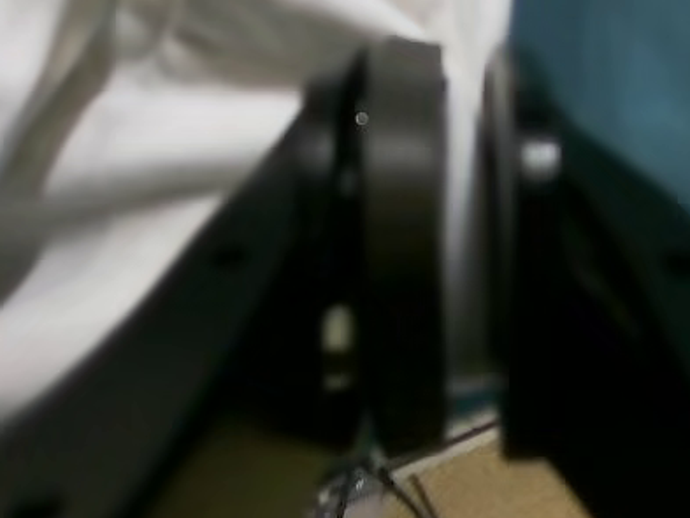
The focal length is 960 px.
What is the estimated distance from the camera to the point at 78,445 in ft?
0.218

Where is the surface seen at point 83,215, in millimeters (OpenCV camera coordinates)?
(-35, -6, 137)

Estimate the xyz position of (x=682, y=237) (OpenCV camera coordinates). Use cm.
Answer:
(2.9, -0.2, 8.1)

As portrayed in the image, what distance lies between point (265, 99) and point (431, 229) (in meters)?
0.045

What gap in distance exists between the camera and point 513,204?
92 millimetres

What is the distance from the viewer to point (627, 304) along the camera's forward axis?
77mm

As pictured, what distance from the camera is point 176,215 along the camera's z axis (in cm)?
13.6

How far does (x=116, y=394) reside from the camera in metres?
0.070

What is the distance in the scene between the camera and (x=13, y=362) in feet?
0.458

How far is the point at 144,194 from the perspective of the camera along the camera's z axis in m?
0.134

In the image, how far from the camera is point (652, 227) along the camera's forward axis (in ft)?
0.272

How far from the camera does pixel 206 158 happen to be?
0.131 meters

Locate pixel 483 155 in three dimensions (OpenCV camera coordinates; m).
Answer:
(0.015, -0.011, 0.100)

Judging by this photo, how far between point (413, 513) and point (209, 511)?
790mm
